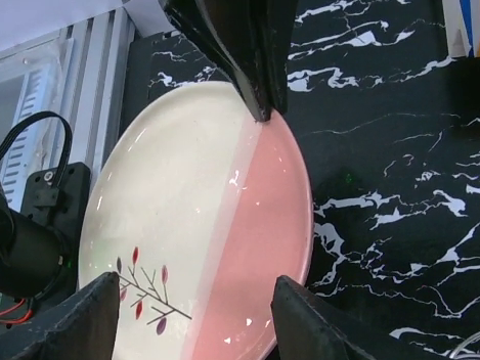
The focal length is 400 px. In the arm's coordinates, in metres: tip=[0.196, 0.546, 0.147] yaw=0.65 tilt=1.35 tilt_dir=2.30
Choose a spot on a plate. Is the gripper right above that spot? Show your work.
Plate: at (200, 212)
Going straight down, the gripper lands at: (244, 329)
Offset right in the image ≈ -0.025 m
Offset up in the image ≈ 0.077 m
Image right, in the arm's axes = (cos(yaw), sin(yaw)) = (cos(0.65), sin(0.65)) = (0.796, 0.605)
Image up, in the arm's axes = (-sin(yaw), cos(yaw)) = (-0.605, 0.796)
Move = offset right × image right + offset up × image up = -0.025 × (0.796, 0.605) + 0.077 × (-0.605, 0.796) = (-0.066, 0.046) m
New position = tip + move = (0.196, 0.546) + (-0.066, 0.046) = (0.130, 0.592) m
Length of the move = √((-0.066)² + 0.046²) = 0.080 m
Lined up (within 0.02 m)? 0.080 ≥ 0.02, so no
